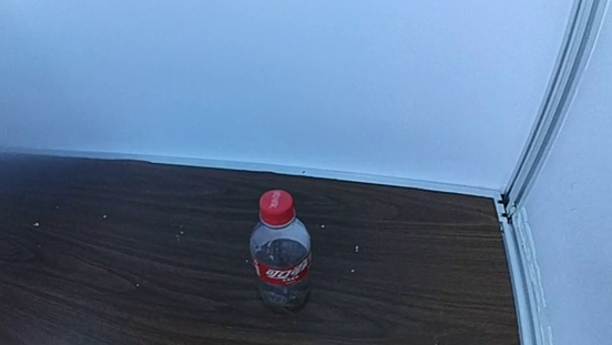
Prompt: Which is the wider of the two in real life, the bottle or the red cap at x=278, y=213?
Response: the bottle

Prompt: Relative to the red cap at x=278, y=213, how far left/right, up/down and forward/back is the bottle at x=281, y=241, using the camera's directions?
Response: 0.1 centimetres to the right, 2.6 centimetres down and 2.4 centimetres forward

